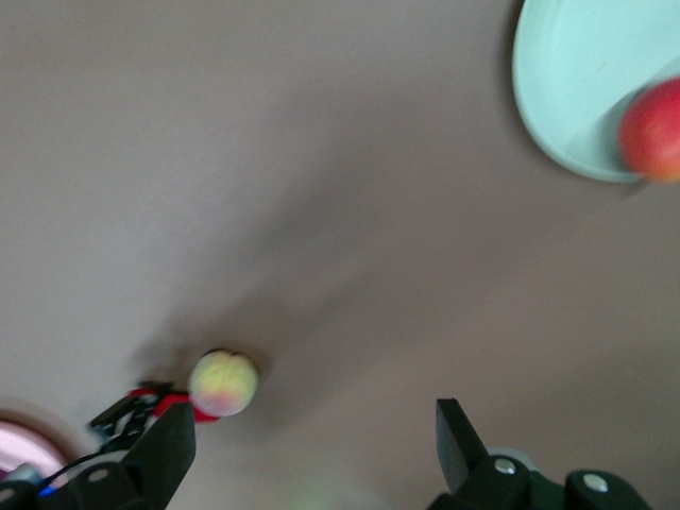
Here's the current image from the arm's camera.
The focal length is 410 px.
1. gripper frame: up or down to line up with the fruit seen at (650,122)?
up
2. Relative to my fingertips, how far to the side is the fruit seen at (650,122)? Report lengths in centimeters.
right 24.8 cm
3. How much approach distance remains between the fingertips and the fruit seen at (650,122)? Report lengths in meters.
0.164 m
